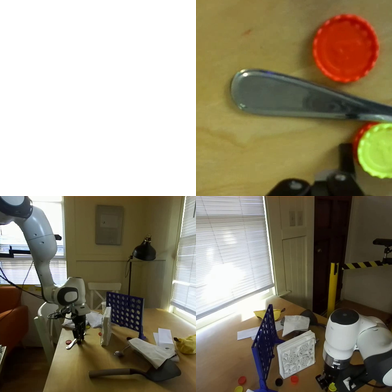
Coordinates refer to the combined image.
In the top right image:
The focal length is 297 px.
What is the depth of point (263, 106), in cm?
15.5
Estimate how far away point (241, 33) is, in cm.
14.3
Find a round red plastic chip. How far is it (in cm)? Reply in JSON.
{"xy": [359, 134], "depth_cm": 16.1}
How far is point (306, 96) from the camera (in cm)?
15.2
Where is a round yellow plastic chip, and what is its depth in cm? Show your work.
Pixel: (388, 150)
Endpoints: (384, 123), (384, 178)
Apparent size = 178 − 123 = 55 px
True size ≈ 3.1 cm
Distance from the camera = focal length × true size ÷ apparent size = 297 × 3.1 ÷ 55 = 16.7 cm
